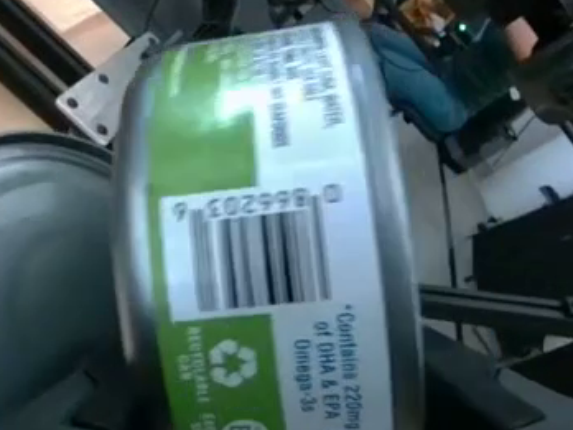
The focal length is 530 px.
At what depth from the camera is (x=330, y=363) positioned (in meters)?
0.066

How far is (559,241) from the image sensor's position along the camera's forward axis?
3.141m

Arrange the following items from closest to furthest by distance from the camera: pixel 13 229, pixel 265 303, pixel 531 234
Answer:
pixel 265 303
pixel 13 229
pixel 531 234

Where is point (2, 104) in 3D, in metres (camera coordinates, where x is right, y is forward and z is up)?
(-0.213, 0.378, 0.083)

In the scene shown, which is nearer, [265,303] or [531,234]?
[265,303]

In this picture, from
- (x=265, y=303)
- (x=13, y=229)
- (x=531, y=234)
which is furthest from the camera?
(x=531, y=234)

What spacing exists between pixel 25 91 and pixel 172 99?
37.4 cm

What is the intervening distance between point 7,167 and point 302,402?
0.079m

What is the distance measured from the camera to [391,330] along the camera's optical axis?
6.6cm

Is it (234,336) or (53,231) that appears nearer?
(234,336)

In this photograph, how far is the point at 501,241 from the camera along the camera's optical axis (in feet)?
11.238

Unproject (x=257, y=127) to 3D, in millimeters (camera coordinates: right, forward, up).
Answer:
(-4, 70, 11)

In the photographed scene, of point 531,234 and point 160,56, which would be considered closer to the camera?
point 160,56

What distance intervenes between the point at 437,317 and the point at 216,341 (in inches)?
15.62

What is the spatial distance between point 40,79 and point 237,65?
378mm

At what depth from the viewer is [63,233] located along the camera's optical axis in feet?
0.350

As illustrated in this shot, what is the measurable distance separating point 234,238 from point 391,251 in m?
0.019

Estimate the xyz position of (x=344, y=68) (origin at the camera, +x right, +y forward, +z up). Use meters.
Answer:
(0.008, 0.076, 0.020)

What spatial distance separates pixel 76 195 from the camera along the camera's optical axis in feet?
0.370

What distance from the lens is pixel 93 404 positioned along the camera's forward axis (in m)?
0.061

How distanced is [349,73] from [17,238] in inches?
2.79

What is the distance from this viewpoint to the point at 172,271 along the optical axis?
0.214 feet

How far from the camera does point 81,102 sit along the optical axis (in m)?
0.410
